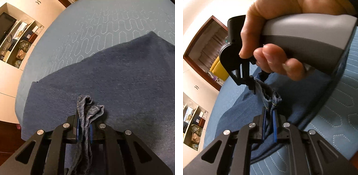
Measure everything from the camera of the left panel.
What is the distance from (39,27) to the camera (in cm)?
116.9

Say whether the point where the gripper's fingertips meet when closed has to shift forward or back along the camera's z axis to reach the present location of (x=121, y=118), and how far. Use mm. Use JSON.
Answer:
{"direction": "back", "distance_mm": 21}

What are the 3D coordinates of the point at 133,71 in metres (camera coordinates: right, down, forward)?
(0.076, -0.026, 0.120)

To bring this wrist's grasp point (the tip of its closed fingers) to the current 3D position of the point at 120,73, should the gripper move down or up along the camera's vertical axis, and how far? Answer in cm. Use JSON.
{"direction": "up", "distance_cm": 6.2}

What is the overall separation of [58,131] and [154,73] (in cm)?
15.1

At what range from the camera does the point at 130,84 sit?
0.119 m

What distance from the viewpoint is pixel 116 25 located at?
0.192 meters

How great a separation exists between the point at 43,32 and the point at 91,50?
175.3cm

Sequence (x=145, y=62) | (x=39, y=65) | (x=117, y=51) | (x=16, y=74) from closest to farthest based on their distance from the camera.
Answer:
(x=145, y=62), (x=117, y=51), (x=39, y=65), (x=16, y=74)

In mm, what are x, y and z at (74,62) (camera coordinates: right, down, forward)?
(-36, -69, 222)

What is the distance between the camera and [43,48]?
0.425m

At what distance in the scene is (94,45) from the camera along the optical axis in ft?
0.672

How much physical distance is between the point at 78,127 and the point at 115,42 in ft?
0.648

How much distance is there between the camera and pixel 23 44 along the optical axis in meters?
1.017

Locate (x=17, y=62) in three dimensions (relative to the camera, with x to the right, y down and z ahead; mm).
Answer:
(-1236, -452, 1017)

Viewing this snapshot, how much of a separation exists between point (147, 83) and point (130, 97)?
0.037 m

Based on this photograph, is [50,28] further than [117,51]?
Yes

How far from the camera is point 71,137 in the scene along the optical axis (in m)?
0.065

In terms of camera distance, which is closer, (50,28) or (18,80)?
(50,28)

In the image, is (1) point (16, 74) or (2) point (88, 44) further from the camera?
(1) point (16, 74)

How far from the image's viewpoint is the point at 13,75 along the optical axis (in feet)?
3.199

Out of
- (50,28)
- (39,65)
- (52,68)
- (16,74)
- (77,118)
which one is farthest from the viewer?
(16,74)

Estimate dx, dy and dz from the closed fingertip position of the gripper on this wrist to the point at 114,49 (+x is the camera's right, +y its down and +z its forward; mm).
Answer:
(57, -114, 16)

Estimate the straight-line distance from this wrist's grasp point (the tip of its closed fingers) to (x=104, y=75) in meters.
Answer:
0.071

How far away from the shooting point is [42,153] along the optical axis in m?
0.042

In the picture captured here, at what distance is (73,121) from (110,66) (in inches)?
4.38

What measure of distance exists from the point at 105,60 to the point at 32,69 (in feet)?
1.436
